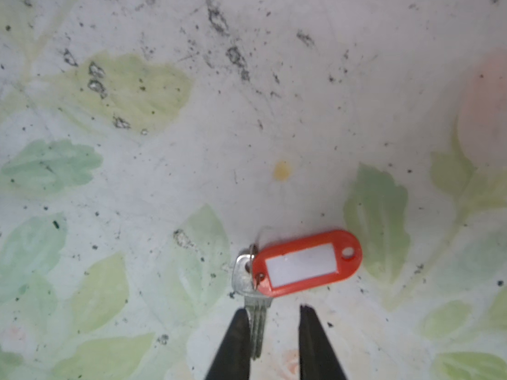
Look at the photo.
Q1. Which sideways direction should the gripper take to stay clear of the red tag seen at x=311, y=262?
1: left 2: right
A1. 1: left

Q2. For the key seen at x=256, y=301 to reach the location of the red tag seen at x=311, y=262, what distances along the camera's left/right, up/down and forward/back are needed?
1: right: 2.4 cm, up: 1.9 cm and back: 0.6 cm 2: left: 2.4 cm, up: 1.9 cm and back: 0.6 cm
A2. 1: right: 2.4 cm, up: 1.9 cm and back: 0.6 cm

